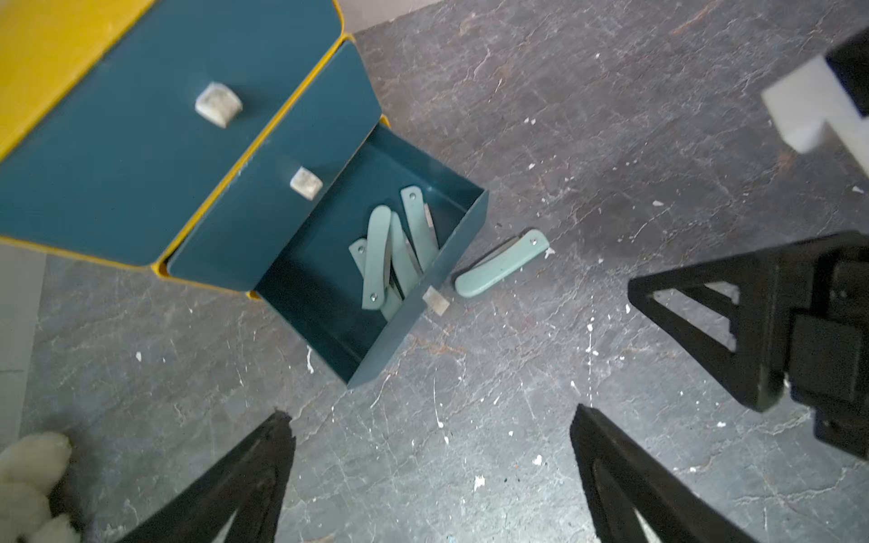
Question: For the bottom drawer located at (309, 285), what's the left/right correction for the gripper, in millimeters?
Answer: 130mm left.

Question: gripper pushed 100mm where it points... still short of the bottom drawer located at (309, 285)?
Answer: Yep.

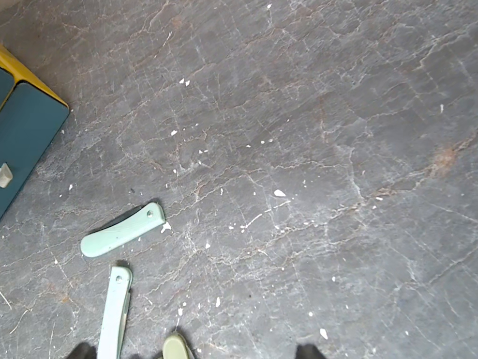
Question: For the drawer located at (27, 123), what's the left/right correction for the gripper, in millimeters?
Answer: 191mm left.

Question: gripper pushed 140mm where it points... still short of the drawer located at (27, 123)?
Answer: Yep.

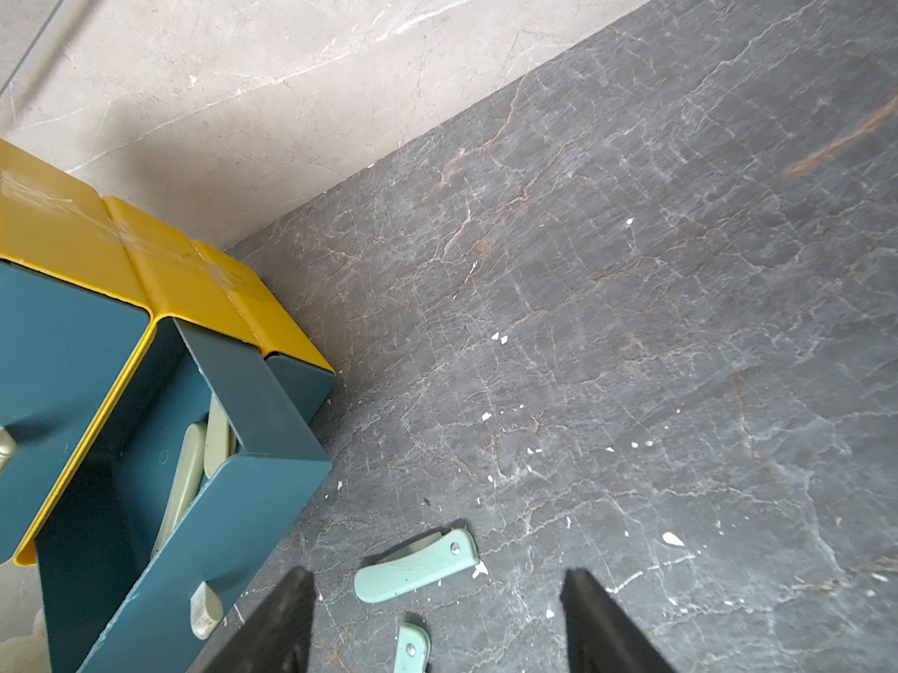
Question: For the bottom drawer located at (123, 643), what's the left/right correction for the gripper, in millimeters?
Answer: 161mm left.

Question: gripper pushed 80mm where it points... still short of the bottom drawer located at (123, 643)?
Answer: Nope.

